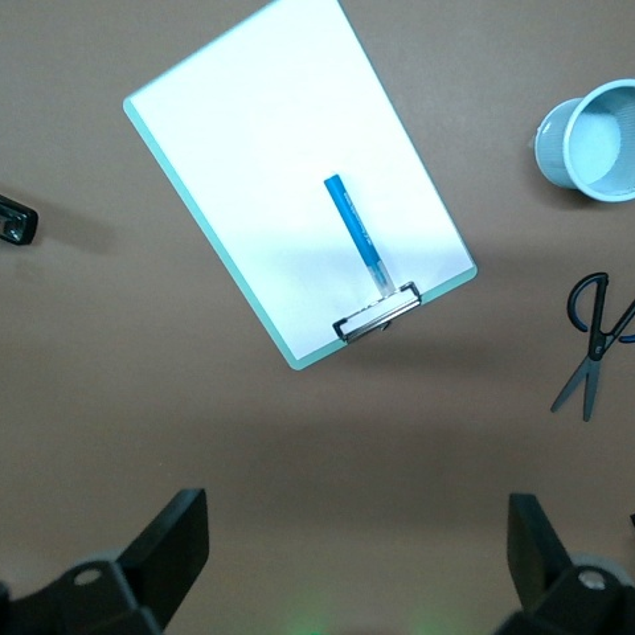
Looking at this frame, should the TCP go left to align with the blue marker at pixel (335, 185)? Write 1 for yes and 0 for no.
1
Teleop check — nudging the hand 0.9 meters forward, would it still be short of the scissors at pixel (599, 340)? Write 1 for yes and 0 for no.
0
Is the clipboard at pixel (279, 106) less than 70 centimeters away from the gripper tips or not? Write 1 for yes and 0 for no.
1
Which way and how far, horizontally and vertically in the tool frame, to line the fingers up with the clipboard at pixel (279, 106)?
left: 95 millimeters, up: 221 millimeters
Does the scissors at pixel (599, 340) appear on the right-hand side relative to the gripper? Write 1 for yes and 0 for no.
1
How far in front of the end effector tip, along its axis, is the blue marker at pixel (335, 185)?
approximately 338 millimeters
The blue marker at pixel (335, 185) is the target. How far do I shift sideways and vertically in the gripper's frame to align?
left: 43 millimeters, up: 148 millimeters
